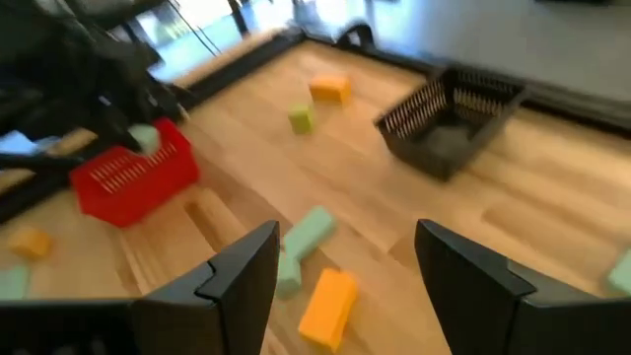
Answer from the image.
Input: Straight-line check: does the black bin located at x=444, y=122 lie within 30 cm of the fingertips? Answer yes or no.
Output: No
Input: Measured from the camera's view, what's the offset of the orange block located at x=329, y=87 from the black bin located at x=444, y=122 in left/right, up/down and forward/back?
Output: 15.5 cm to the left, 7.1 cm up, 7.9 cm forward
